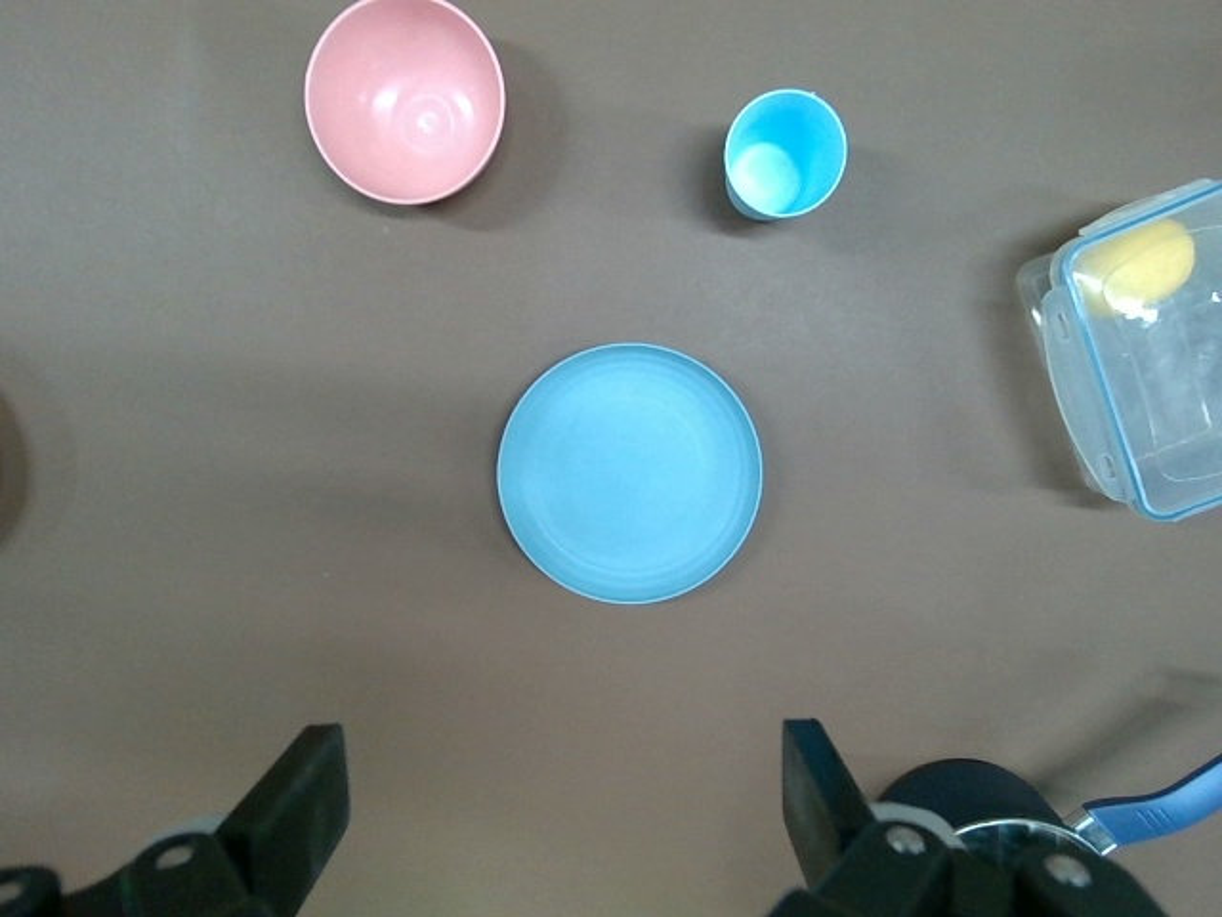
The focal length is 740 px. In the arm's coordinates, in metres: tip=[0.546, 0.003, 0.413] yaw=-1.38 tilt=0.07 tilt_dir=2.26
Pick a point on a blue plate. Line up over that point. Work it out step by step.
Blue plate: at (631, 467)
Going straight down, the gripper lands at: (627, 459)
Gap right in the image: about 0.002 m
Gap up in the image: about -0.005 m
Image right, in the arm's axes = (cos(yaw), sin(yaw)) = (cos(-1.38), sin(-1.38)) = (0.190, -0.982)
Image up, in the arm's axes = (-sin(yaw), cos(yaw)) = (0.982, 0.190)
Move = gap right * image right + gap up * image up = 0.002 * (0.190, -0.982) + (-0.005) * (0.982, 0.190) = (-0.005, -0.003) m
Goal = tip + move = (0.546, 0.003) + (-0.005, -0.003) = (0.541, 0.000) m
Length of the move = sqrt((-0.005)^2 + (-0.003)^2) = 0.006 m
Lined up to begin with (within 0.02 m)? 0.006 < 0.02, so yes
